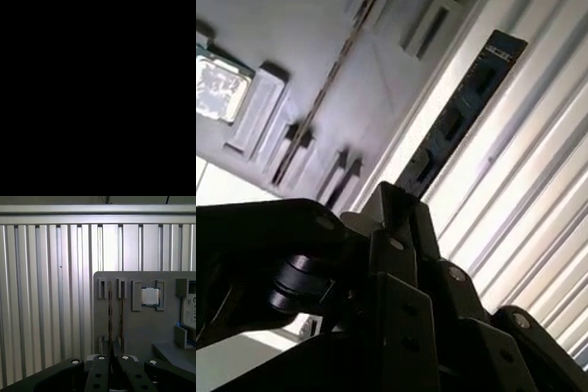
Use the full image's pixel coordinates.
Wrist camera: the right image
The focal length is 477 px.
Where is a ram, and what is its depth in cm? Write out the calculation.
Pixel: (462, 108)
Edge pixels: (407, 192), (511, 36)
Apparent size = sqrt((511 - 407)^2 + (192 - 36)^2) = 187 px
Real size: about 5.6 cm
Distance = focal length * real size / apparent size = 477 * 5.6 / 187 = 14.3 cm
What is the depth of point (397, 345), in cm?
7.9
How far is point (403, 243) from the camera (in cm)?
12.2
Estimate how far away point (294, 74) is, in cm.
28.0
